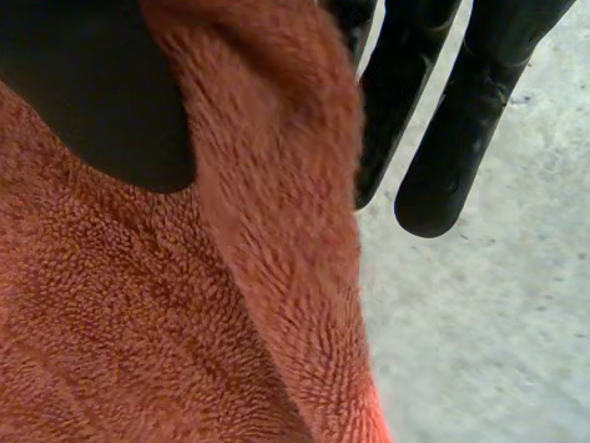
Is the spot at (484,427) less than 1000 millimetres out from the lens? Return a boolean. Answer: true
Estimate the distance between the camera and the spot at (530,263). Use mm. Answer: 599 millimetres
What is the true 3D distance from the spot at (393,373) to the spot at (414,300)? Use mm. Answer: 97 millimetres
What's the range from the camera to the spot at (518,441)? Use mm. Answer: 584 millimetres
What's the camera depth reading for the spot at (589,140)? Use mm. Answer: 595 millimetres
